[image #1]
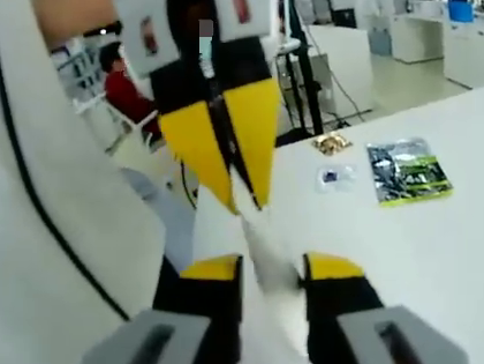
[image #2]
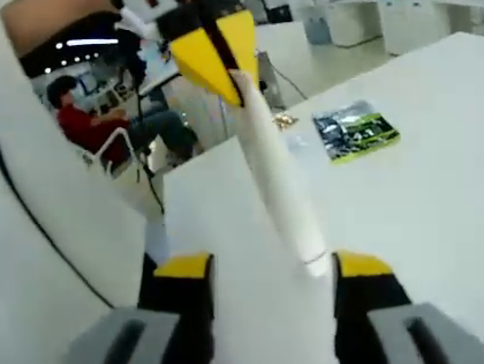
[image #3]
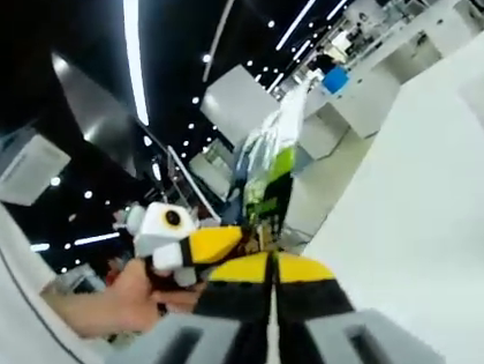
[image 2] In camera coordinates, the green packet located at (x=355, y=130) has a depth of 0.37 m.
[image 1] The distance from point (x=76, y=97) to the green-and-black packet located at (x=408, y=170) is 5.29 m.
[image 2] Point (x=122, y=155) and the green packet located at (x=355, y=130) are 1.75 m apart.
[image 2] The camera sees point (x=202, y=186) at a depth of 0.42 m.
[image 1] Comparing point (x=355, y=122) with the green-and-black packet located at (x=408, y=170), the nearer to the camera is the green-and-black packet located at (x=408, y=170).
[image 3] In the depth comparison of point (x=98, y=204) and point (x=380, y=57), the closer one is point (x=380, y=57).
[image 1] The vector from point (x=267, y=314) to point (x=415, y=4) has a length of 3.78 m.
